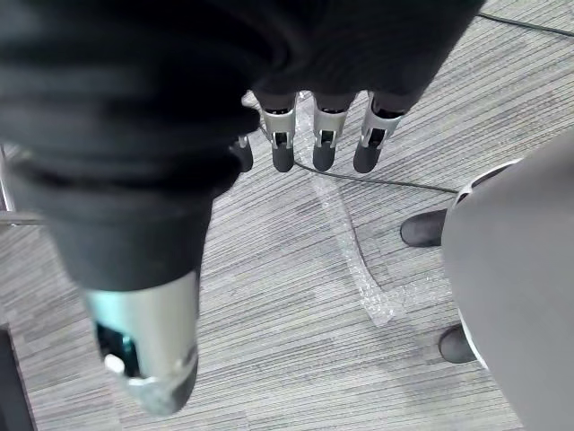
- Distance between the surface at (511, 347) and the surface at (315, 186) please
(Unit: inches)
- Around 19.3 in
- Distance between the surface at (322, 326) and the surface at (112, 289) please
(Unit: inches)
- Around 24.1 in
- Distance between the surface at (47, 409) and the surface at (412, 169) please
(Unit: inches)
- Around 54.1 in
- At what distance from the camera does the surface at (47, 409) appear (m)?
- Around 0.939 m
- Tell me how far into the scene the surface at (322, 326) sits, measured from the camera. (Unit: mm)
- Around 618 mm
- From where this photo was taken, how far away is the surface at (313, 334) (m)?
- Around 0.625 m
